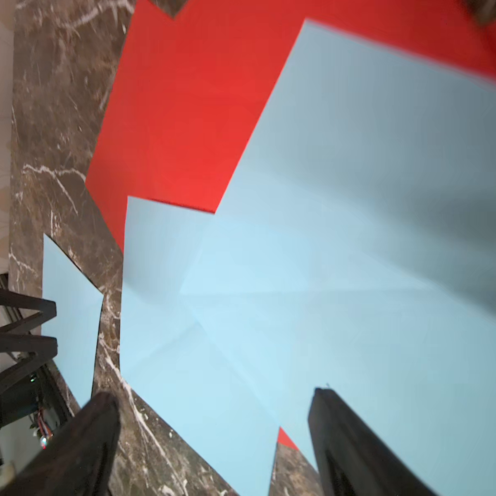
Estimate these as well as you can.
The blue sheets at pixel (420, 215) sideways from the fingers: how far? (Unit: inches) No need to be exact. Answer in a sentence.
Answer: The lateral offset of the blue sheets at pixel (420, 215) from the gripper fingertips is 4 inches to the right.
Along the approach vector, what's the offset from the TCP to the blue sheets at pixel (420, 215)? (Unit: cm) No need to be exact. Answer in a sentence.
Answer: The axial distance from the jaws to the blue sheets at pixel (420, 215) is 6 centimeters.
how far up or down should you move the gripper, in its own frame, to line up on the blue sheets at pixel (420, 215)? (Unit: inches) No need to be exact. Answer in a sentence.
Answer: The up/down offset of the blue sheets at pixel (420, 215) from the tool axis, in the gripper frame, is 2 inches up.
